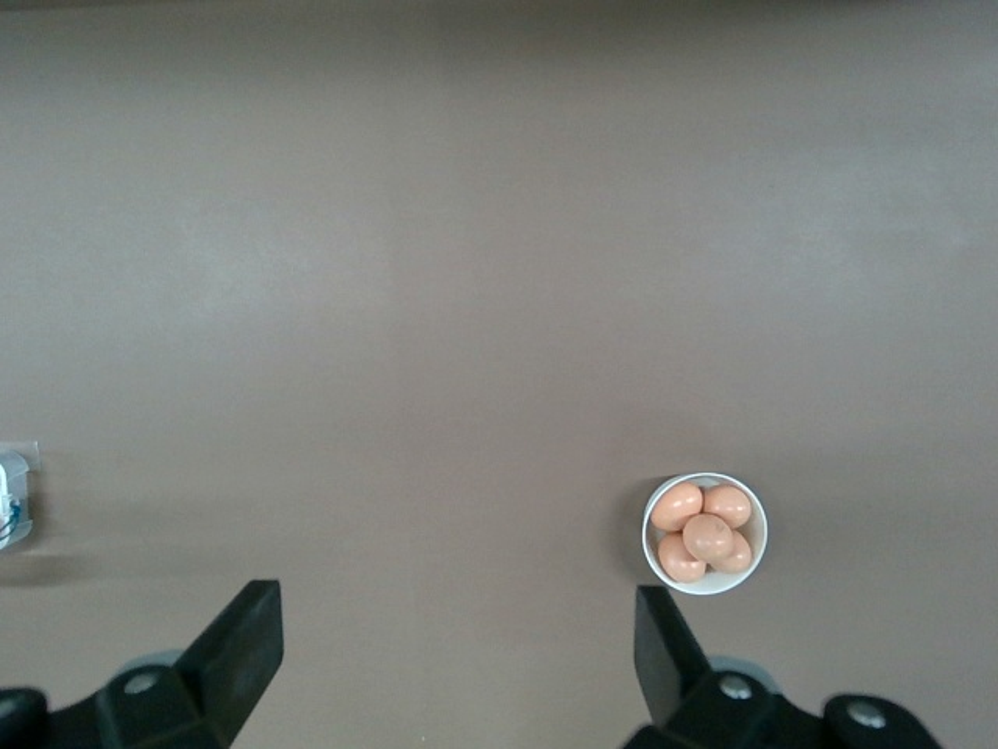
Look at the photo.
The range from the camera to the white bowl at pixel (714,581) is 577 mm.
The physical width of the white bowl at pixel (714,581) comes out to 116 mm.
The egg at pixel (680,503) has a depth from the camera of 569 mm.
